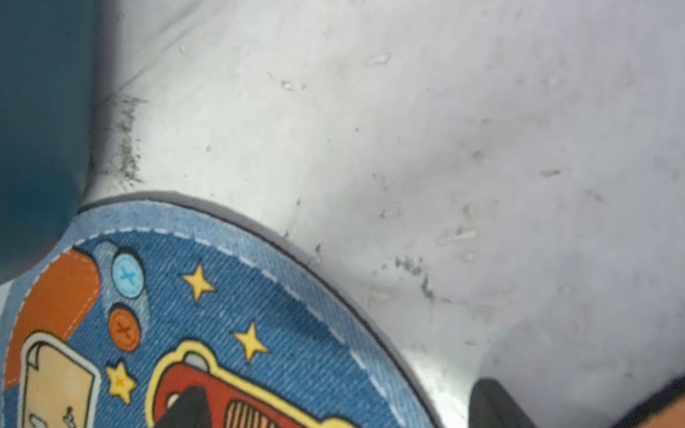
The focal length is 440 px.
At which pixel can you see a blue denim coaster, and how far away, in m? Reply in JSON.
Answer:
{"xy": [292, 386], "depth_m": 0.121}

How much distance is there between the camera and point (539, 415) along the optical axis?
0.100m

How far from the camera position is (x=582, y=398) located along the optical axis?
9.6 cm

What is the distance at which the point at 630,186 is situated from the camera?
86mm

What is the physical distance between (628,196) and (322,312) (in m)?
0.071

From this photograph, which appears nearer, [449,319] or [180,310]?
[449,319]

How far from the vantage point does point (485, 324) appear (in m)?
0.103

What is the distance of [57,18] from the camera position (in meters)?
0.100

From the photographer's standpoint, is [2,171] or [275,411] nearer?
[2,171]

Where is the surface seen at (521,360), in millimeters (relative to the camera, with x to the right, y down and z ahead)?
(39, 29, 101)

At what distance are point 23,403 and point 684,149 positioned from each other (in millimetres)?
217

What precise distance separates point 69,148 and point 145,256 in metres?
0.036

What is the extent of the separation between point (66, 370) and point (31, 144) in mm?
86

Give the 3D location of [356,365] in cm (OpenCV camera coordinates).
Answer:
(0.3, 3.4, 11.4)

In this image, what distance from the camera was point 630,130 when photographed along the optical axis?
0.084 m

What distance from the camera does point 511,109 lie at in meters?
0.091

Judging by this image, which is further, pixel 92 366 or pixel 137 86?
pixel 92 366

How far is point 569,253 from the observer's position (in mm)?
92
